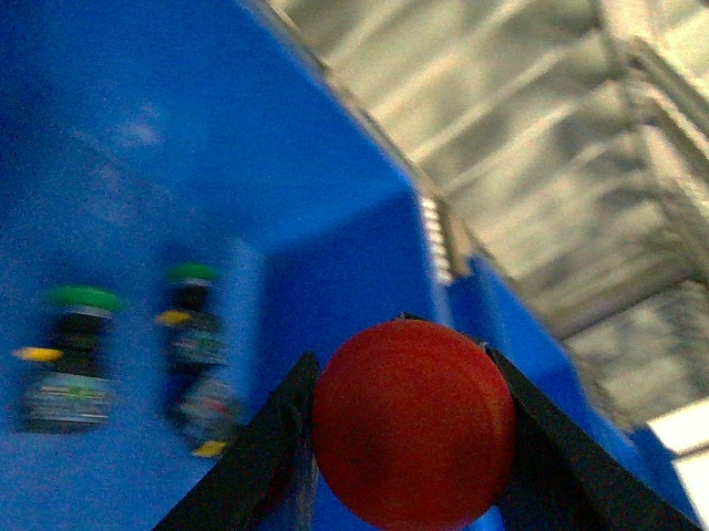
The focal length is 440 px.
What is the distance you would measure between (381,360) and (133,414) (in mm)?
254

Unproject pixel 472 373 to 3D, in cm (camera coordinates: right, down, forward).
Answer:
(2.1, 1.8, 7.8)

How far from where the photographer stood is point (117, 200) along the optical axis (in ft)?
1.106

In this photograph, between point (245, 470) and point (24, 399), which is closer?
point (245, 470)

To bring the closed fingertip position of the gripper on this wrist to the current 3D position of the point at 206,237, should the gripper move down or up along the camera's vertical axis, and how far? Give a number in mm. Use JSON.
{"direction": "up", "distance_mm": 54}

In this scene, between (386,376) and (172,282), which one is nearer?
(386,376)

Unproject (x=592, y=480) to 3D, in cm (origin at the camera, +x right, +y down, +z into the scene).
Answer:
(3.4, 3.0, 6.3)

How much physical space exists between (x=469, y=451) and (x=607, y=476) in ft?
0.067

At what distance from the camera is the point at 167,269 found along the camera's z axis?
349 mm

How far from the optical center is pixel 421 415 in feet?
0.251

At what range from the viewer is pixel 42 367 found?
0.236 meters

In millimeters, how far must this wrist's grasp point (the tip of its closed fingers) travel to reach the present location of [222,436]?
237

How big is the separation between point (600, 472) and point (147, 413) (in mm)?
284

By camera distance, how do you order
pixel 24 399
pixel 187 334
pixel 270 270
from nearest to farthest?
1. pixel 24 399
2. pixel 187 334
3. pixel 270 270

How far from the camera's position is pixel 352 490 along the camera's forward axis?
0.255 feet

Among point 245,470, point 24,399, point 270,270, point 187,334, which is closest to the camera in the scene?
point 245,470

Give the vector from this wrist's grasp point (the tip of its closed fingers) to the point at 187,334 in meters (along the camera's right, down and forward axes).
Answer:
(-0.129, 0.023, 0.213)

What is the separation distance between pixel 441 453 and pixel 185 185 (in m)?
0.357

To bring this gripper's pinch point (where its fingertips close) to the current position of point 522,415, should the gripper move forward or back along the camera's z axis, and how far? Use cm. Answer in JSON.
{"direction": "back", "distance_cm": 2.6}

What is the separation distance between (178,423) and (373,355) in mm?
259

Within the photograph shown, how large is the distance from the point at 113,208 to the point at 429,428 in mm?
330

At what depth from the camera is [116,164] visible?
1.140ft

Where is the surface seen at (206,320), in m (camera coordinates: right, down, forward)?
(-0.111, 0.035, 0.329)

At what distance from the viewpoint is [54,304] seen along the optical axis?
10.34 inches

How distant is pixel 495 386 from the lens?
7.8 cm

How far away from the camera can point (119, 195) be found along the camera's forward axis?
13.38 inches

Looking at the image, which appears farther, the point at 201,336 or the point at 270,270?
the point at 270,270
